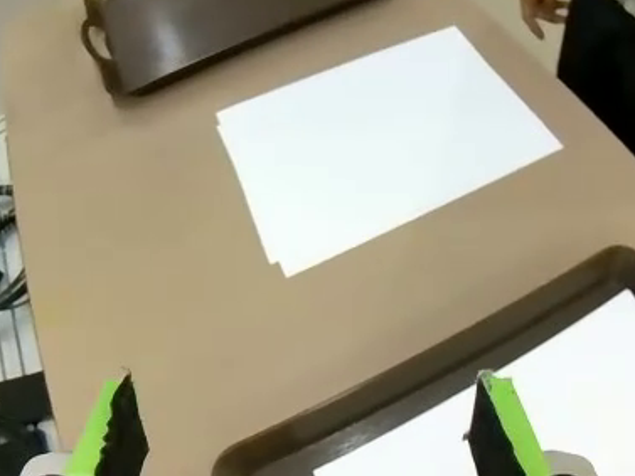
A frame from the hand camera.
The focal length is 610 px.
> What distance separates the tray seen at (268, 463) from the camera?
approx. 45 cm
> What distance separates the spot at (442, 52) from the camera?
approx. 65 cm
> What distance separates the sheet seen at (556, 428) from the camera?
approx. 42 cm
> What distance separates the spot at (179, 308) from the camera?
approx. 54 cm
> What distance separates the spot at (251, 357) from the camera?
approx. 50 cm
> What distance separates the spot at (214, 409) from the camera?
approx. 48 cm
